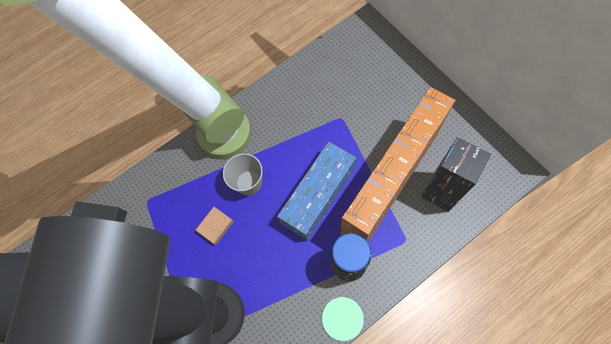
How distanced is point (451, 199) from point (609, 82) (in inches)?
13.40

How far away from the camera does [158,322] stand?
415 millimetres

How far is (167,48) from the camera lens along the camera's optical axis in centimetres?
70.5

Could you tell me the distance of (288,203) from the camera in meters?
0.932

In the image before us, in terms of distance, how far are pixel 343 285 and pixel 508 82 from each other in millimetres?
555

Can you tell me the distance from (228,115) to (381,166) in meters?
0.333

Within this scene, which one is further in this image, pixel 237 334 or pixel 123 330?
pixel 237 334

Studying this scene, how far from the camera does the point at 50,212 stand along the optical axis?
5.638ft

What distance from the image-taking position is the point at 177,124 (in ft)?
5.955

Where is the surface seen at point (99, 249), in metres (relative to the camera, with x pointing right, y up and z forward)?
(-0.145, -0.055, 0.307)

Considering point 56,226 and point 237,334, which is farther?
point 237,334

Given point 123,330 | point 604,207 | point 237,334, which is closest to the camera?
point 123,330

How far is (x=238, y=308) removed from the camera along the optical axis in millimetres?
898

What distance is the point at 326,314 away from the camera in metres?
0.913

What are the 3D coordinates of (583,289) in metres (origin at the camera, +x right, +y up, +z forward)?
(0.958, -0.406, 1.500)

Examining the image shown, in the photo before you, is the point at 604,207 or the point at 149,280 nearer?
the point at 149,280

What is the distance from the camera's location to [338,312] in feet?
2.995

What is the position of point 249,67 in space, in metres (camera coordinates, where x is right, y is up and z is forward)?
(-0.241, 0.451, 1.886)

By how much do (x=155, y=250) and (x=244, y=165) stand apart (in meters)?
0.675

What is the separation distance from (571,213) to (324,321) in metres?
1.166

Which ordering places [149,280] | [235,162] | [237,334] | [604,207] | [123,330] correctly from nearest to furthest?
1. [123,330]
2. [149,280]
3. [237,334]
4. [235,162]
5. [604,207]

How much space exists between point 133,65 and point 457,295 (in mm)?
1311

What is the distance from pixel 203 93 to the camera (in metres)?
0.830
